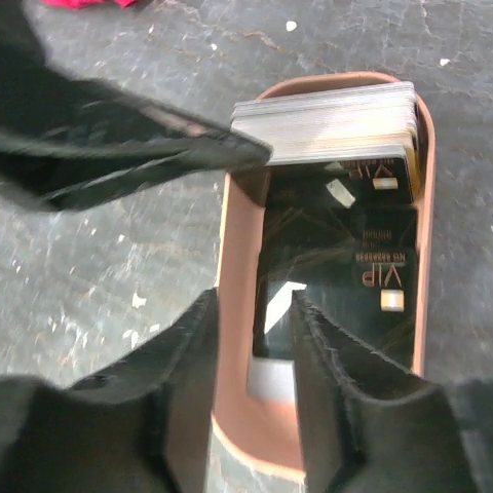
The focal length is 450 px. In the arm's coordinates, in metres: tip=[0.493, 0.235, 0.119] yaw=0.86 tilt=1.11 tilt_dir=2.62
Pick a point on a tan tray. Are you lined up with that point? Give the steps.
Tan tray: at (253, 423)
Where the gripper would land if lowered vertically: (322, 312)
Error right in the picture ≈ -0.033 m
Error up in the picture ≈ -0.058 m
Picture right, in the arm's axes = (cos(yaw), sin(yaw)) = (cos(0.86), sin(0.86)) = (0.652, 0.758)
Picture up, in the arm's axes = (-sin(yaw), cos(yaw)) = (-0.758, 0.652)
Move = error right * picture right + error up * picture up = -0.033 * (0.652, 0.758) + (-0.058) * (-0.758, 0.652) = (0.022, -0.063) m
Target = tip + move = (0.493, 0.235) + (0.022, -0.063) = (0.515, 0.172) m
Length of the move = sqrt(0.022^2 + (-0.063)^2) = 0.067 m
Lined up (within 0.02 m)? 0.067 >= 0.02, so no
